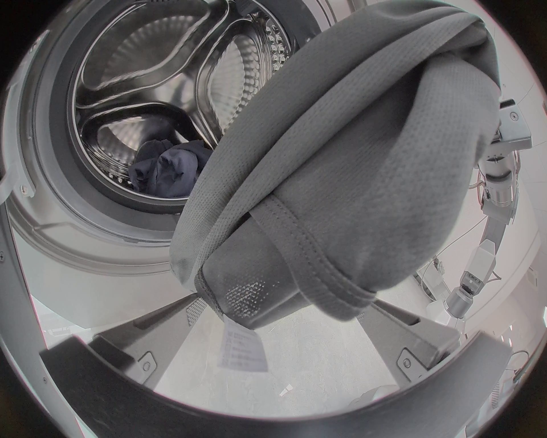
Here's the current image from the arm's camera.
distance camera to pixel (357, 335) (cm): 55
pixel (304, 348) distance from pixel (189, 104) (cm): 81
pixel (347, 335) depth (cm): 53
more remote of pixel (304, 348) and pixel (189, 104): pixel (304, 348)
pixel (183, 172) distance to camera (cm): 22
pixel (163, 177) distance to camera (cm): 23
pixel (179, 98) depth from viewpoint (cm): 24
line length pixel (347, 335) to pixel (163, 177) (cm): 88
